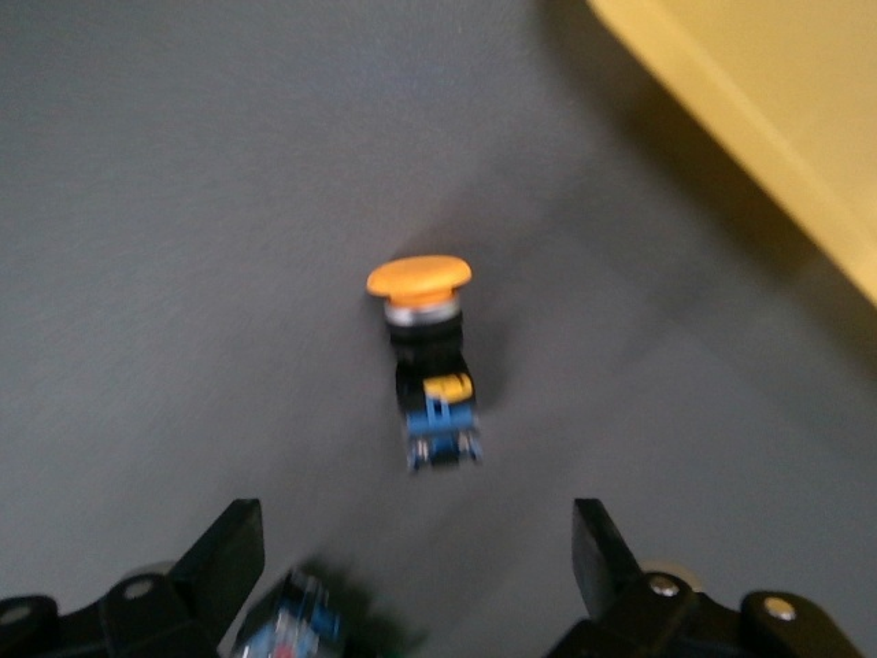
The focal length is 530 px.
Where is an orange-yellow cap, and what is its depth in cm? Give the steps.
Position in the image: (418, 281)
Opposite edges: (367, 286), (470, 277)
Size in pixels = √((470 − 367)² + (286 − 277)²) = 103 px
Real size ≈ 3.9 cm
Depth = focal length × real size ÷ size in pixels = 530 × 3.9 ÷ 103 = 20.1 cm
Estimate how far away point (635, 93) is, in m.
0.204
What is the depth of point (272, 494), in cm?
23.9
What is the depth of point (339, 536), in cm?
25.0
